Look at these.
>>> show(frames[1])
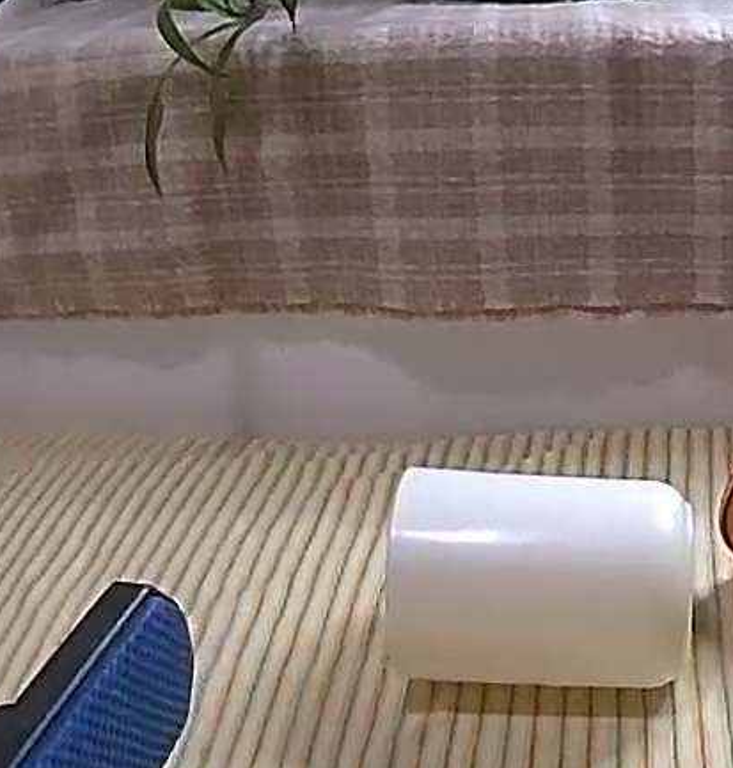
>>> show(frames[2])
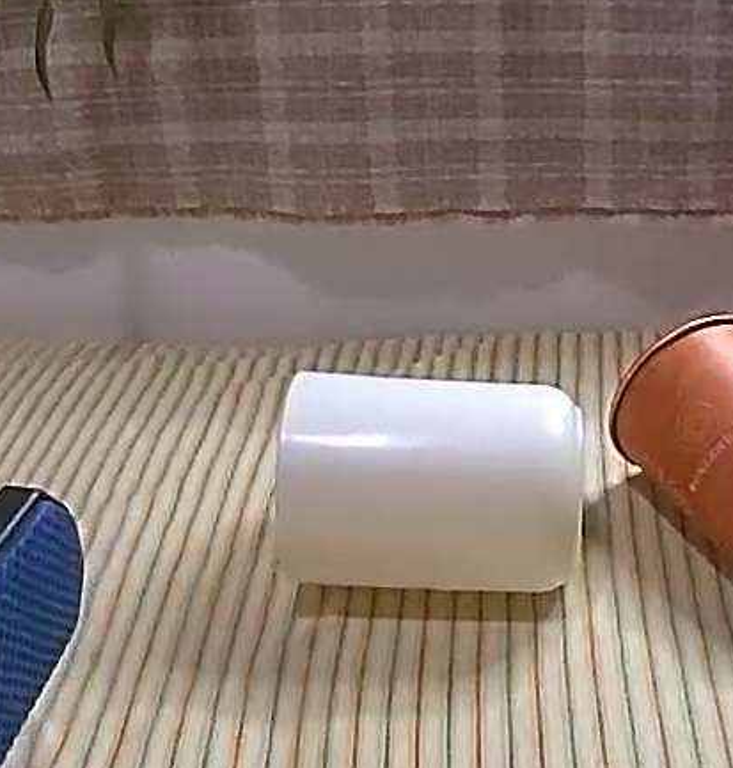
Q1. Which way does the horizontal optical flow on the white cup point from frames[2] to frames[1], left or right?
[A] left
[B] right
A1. B

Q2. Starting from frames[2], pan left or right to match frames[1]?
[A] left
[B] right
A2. A

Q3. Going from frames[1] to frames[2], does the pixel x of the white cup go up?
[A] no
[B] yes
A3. A

